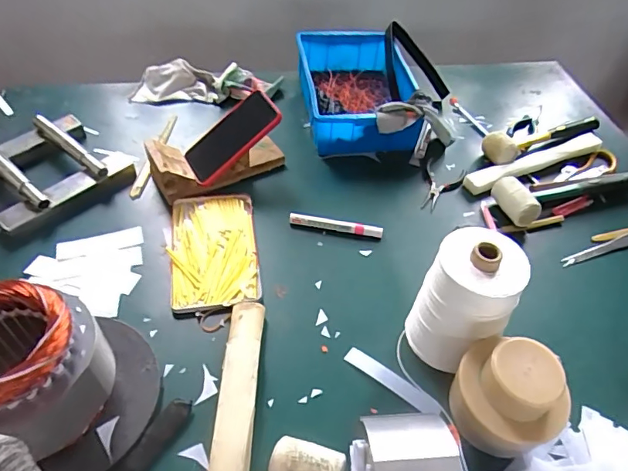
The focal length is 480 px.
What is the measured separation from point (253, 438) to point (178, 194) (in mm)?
369

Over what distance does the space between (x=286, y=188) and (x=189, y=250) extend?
18.7 centimetres

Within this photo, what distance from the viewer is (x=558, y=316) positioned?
0.64m

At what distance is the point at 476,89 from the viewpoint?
1.07m

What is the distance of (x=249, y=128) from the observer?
2.413ft

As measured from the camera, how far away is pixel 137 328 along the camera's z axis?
598mm

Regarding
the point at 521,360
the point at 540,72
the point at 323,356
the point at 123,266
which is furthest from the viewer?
the point at 540,72

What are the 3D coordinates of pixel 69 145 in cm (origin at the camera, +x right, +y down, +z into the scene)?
(-36.4, -13.5, 73.8)

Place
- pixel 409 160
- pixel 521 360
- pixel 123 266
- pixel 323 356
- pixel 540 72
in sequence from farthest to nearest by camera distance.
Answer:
pixel 540 72 > pixel 409 160 > pixel 123 266 > pixel 323 356 > pixel 521 360

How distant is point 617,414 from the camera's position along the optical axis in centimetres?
55.0

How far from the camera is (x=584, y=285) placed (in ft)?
2.21

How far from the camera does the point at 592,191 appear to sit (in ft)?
2.57

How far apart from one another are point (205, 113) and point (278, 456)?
0.63 metres

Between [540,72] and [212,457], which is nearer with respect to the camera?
[212,457]

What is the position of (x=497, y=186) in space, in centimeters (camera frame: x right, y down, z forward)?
(28.9, -7.7, 73.9)

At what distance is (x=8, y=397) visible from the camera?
1.346ft

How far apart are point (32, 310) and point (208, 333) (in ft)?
0.64

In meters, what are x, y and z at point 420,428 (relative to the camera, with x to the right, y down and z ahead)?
(0.093, 0.167, 0.412)

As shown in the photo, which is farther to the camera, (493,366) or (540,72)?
(540,72)

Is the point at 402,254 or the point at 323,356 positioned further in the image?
the point at 402,254

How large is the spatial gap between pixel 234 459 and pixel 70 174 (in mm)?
482

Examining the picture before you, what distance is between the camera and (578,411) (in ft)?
1.80

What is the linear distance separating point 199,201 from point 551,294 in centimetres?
53.0
